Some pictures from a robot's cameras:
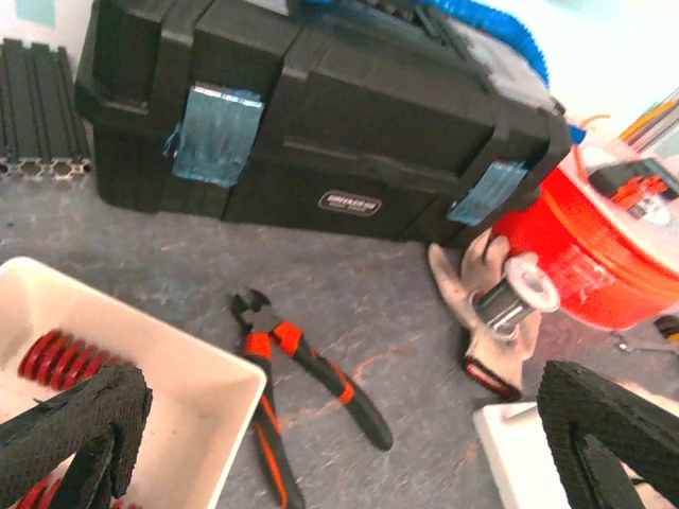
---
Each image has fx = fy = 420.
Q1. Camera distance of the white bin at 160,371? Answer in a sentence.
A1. The range from the camera to the white bin at 160,371 is 25.6 centimetres.

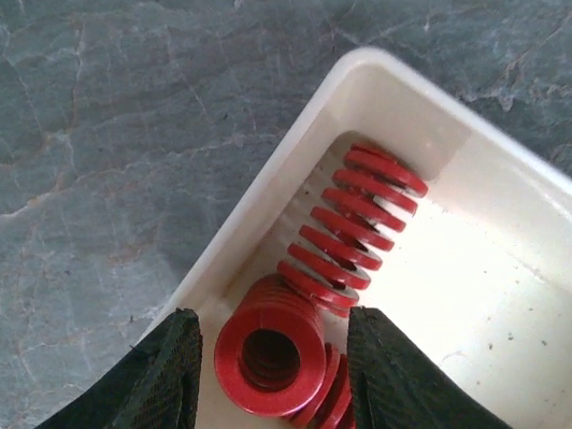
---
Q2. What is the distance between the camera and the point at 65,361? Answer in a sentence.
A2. The estimated depth of the point at 65,361 from the camera is 17.2 centimetres.

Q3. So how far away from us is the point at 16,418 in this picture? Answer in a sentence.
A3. From the look of it, the point at 16,418 is 17.3 centimetres from the camera.

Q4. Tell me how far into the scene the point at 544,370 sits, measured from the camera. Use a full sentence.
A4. The distance between the camera and the point at 544,370 comes out to 15.7 centimetres.

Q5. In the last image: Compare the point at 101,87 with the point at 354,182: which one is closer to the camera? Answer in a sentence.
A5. Looking at the point at 101,87 and the point at 354,182, what sits nearer the lens is the point at 354,182.

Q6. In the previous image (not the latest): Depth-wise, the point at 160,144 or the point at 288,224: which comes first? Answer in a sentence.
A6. The nearer to the camera, of the point at 160,144 and the point at 288,224, is the point at 160,144.

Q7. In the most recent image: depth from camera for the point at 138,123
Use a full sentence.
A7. The distance between the camera and the point at 138,123 comes out to 16.8 centimetres.

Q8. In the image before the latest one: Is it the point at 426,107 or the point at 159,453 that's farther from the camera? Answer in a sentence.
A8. Between the point at 426,107 and the point at 159,453, the object deeper in the scene is the point at 426,107.

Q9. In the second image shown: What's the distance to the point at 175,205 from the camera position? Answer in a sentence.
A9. The point at 175,205 lies at roughly 16.8 centimetres from the camera.

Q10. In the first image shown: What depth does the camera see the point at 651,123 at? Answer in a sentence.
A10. Relative to the camera, the point at 651,123 sits at a depth of 67.8 centimetres.

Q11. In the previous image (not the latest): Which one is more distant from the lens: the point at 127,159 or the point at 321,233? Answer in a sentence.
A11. Depth comparison of the point at 127,159 and the point at 321,233: the farther is the point at 321,233.

